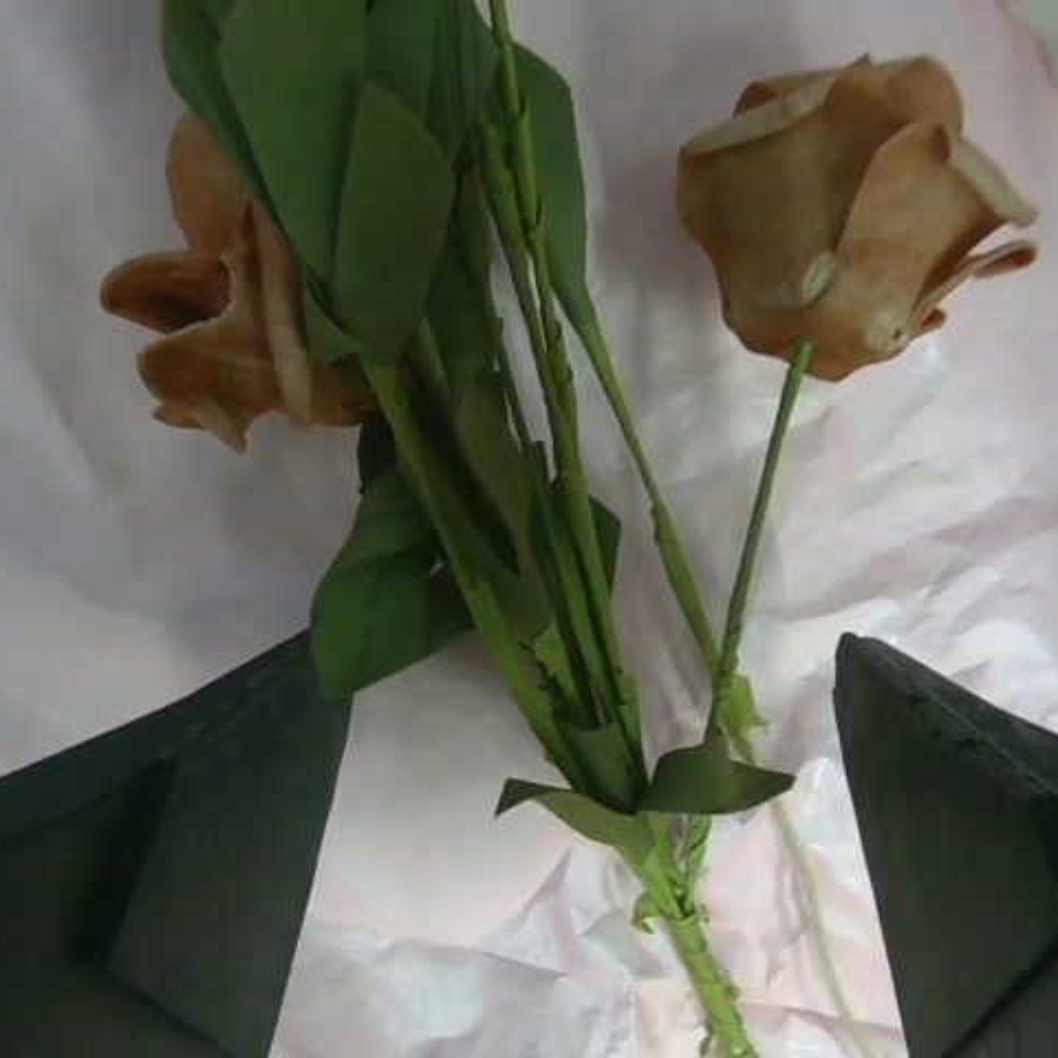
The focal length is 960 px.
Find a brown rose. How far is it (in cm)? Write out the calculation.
Location: (843, 199)
Endpoints: (764, 82), (923, 334)
Span in pixels = √((923 - 764)² + (334 - 82)²) = 298 px
True span ≈ 4.0 cm
Distance = focal length × true span / span in pixels = 960 × 4.0 / 298 = 12.9 cm
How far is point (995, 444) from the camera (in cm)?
18.8
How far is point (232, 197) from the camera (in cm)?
10.6
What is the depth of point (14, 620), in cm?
13.7
